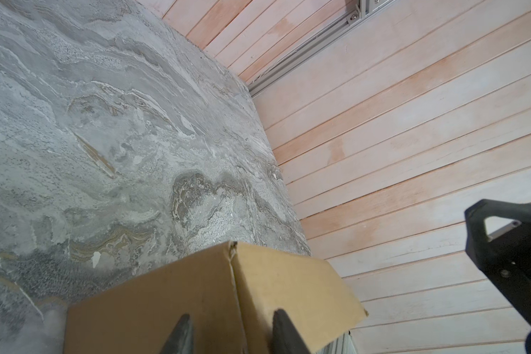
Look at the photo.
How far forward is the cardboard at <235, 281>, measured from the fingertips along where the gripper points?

0.4 inches

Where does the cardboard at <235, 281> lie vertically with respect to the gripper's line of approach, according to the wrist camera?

0.4 inches up

